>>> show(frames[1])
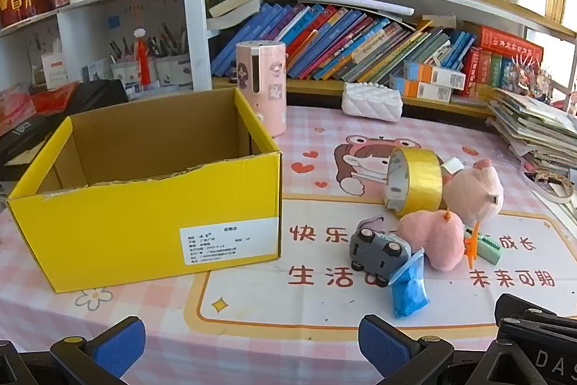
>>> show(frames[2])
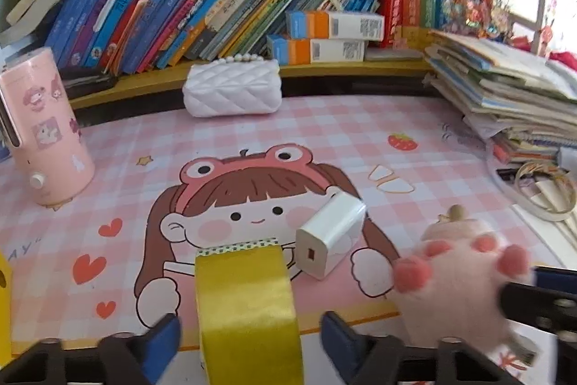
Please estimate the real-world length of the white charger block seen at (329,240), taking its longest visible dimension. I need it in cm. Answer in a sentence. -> My estimate is 6.7 centimetres.
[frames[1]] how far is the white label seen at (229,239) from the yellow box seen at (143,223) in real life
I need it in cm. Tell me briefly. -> Estimated: 7.9 centimetres.
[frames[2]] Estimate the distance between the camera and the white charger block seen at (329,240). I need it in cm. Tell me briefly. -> Maybe 21.2 centimetres.
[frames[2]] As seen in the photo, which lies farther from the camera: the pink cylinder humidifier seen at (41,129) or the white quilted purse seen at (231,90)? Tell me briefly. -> Looks like the white quilted purse.
